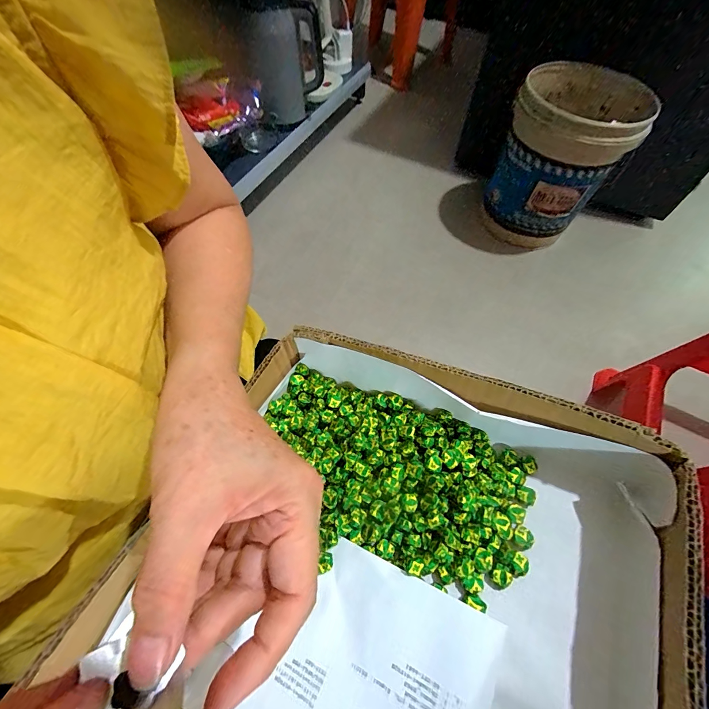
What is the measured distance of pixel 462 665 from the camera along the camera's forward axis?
7.35 inches

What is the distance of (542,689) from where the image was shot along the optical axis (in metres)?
0.185

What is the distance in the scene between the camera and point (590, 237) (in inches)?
37.79

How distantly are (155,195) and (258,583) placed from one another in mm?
202

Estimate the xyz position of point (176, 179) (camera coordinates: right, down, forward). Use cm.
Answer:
(-9.3, -9.1, 17.6)

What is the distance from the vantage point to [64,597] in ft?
0.666

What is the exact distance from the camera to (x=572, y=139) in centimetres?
67.6

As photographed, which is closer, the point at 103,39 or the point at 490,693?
the point at 103,39

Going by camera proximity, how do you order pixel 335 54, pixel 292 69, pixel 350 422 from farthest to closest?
pixel 335 54 → pixel 292 69 → pixel 350 422

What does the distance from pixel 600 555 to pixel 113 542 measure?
0.338m

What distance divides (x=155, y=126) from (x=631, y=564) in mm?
386

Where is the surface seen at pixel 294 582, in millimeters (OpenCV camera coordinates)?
(-24, 90, 134)

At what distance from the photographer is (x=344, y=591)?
0.218 m

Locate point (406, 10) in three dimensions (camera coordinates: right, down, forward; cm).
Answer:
(21.0, -140.6, 138.2)

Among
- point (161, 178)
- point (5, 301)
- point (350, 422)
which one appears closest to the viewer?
point (5, 301)

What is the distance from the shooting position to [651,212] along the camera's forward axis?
0.863 meters

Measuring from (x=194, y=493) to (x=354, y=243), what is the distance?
0.897 meters

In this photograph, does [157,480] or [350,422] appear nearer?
[157,480]

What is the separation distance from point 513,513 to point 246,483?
17.9 centimetres

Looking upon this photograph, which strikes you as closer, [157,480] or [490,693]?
[157,480]

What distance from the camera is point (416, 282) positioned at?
0.880m

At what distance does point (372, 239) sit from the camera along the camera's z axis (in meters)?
0.946

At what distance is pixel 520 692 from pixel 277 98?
1207mm
